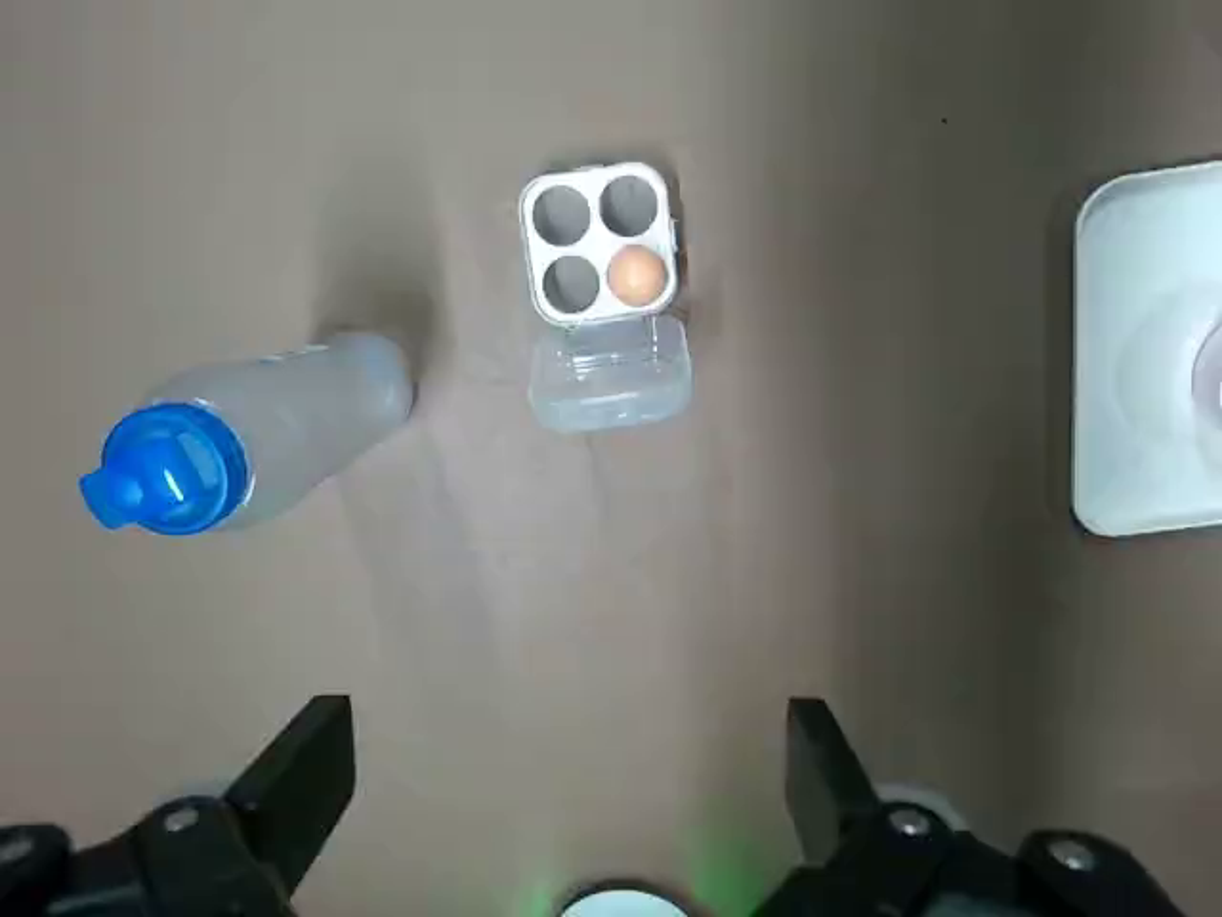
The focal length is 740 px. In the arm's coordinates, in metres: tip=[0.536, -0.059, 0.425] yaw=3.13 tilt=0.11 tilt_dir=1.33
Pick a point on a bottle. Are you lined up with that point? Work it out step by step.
Bottle: at (231, 440)
Going straight down, the gripper lands at: (626, 403)
Error right in the image ≈ -0.177 m
Error up in the image ≈ 0.019 m, ignoring height (the point only appears below the landing spot because of the viewpoint)
Image right, in the arm's axes = (cos(yaw), sin(yaw)) = (cos(3.13), sin(3.13)) = (-1.000, 0.012)
Image up, in the arm's axes = (-sin(yaw), cos(yaw)) = (-0.012, -1.000)
Move = error right · image right + error up · image up = -0.177 · (-1.000, 0.012) + 0.019 · (-0.012, -1.000) = (0.177, -0.021) m
Target = tip + move = (0.536, -0.059) + (0.177, -0.021) = (0.713, -0.080) m
Length of the move = √(0.177² + (-0.021)²) = 0.178 m
Lined up (within 0.02 m)? 0.178 ≥ 0.02, so no
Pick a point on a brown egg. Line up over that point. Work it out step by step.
Brown egg: at (634, 272)
Going straight down, the gripper lands at: (626, 403)
Error right in the image ≈ 0.007 m
Error up in the image ≈ 0.097 m
Image right, in the arm's axes = (cos(yaw), sin(yaw)) = (cos(3.13), sin(3.13)) = (-1.000, 0.012)
Image up, in the arm's axes = (-sin(yaw), cos(yaw)) = (-0.012, -1.000)
Move = error right · image right + error up · image up = 0.007 · (-1.000, 0.012) + 0.097 · (-0.012, -1.000) = (-0.008, -0.097) m
Target = tip + move = (0.536, -0.059) + (-0.008, -0.097) = (0.528, -0.156) m
Length of the move = √((-0.008)² + (-0.097)²) = 0.097 m
Already lined up (within 0.02 m)? 0.097 ≥ 0.02, so no
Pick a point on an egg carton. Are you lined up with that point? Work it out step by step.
Egg carton: at (579, 214)
Going straight down, the gripper lands at: (626, 403)
Error right in the image ≈ -0.032 m
Error up in the image ≈ 0.137 m
Image right, in the arm's axes = (cos(yaw), sin(yaw)) = (cos(3.13), sin(3.13)) = (-1.000, 0.012)
Image up, in the arm's axes = (-sin(yaw), cos(yaw)) = (-0.012, -1.000)
Move = error right · image right + error up · image up = -0.032 · (-1.000, 0.012) + 0.137 · (-0.012, -1.000) = (0.030, -0.137) m
Target = tip + move = (0.536, -0.059) + (0.030, -0.137) = (0.566, -0.196) m
Length of the move = √(0.030² + (-0.137)²) = 0.140 m
Lined up (within 0.02 m)? 0.140 ≥ 0.02, so no
